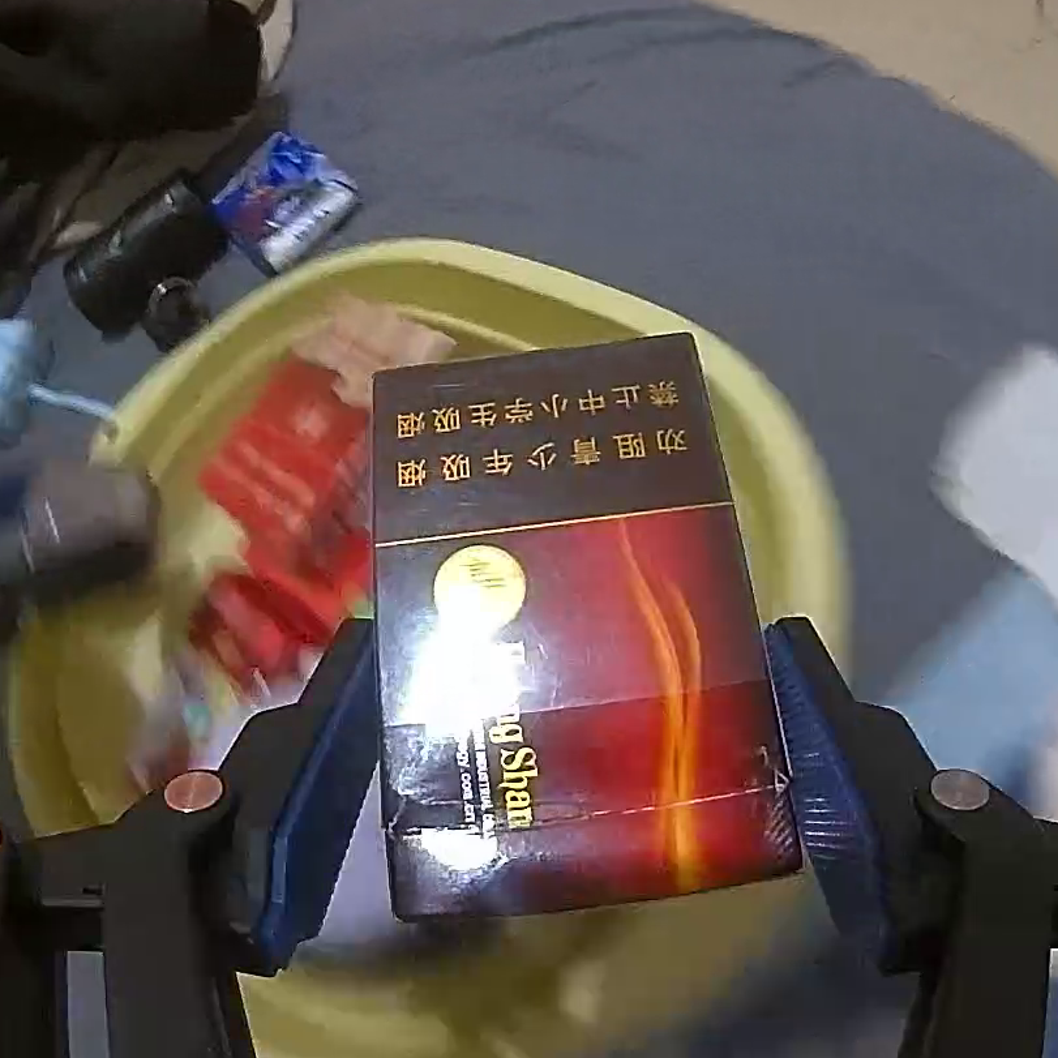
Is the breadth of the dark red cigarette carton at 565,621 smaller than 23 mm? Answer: No.
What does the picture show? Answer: A gripper holds a dark red and black box over a yellow container of mixed items, with other objects scattered on a grey cloth surface.
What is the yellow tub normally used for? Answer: Holding or storing things
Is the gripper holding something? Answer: Yes, it has something held between its jaws.
